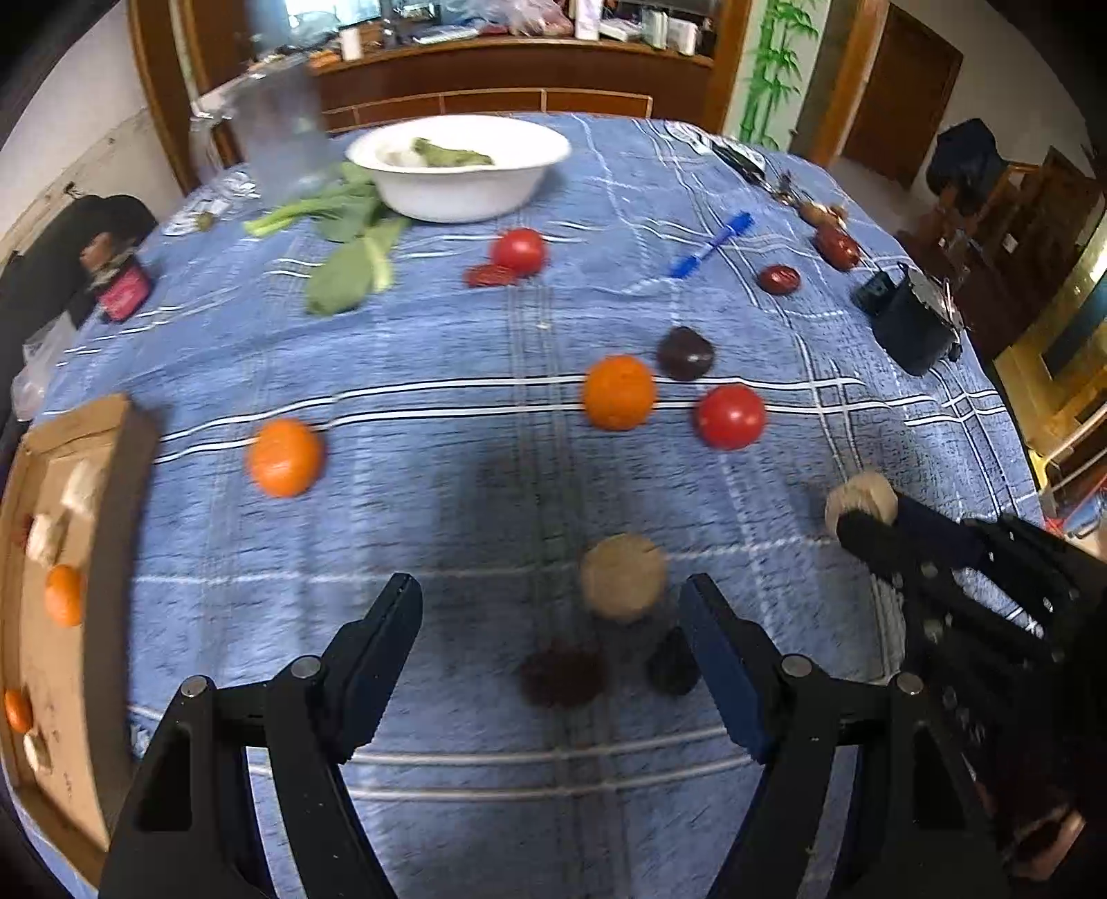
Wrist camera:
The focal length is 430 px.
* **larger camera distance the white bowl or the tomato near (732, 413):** white bowl
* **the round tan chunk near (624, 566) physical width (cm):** 2.8
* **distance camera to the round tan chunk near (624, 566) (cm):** 13.4
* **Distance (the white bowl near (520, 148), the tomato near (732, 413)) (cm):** 25.5
